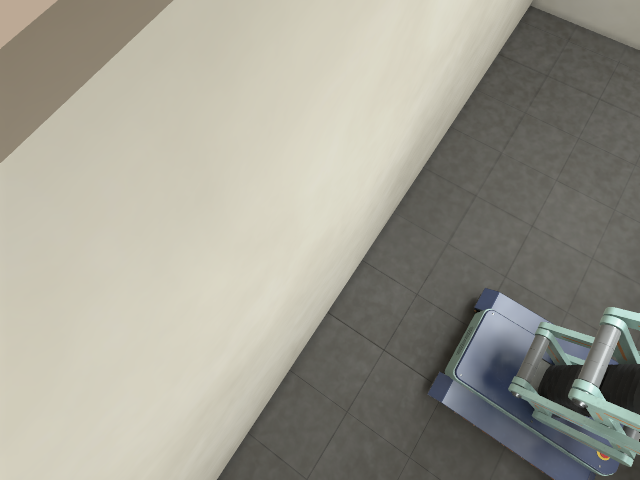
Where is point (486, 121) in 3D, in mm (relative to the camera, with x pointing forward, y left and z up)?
(2035, -904, 643)

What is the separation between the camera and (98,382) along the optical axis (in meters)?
0.319

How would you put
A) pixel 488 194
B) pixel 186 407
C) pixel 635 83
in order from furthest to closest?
pixel 635 83, pixel 488 194, pixel 186 407

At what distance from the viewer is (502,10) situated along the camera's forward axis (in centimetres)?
129.8

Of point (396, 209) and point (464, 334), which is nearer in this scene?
point (464, 334)

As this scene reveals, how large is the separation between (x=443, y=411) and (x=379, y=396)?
27.0cm

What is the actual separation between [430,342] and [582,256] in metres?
0.846

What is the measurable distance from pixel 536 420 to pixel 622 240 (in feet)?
3.340

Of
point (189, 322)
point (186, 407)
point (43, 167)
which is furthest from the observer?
point (186, 407)

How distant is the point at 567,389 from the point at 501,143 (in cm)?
128.3

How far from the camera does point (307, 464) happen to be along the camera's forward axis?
151.9 cm

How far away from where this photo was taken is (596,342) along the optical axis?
937 millimetres

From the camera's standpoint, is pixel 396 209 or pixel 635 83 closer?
pixel 396 209

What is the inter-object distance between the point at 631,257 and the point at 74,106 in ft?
7.361

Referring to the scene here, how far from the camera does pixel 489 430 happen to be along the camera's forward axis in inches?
55.84

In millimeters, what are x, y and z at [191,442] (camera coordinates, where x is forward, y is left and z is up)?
(750, 257, -405)

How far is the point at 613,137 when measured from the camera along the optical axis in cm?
197.8

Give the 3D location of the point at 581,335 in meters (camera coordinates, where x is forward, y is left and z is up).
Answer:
(1.169, -0.816, -0.298)

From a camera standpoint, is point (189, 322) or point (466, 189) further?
point (466, 189)

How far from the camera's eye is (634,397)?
3.011 ft

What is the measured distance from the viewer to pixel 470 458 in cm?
150.9

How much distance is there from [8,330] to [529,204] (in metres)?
2.069

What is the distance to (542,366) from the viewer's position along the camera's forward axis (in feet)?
4.576
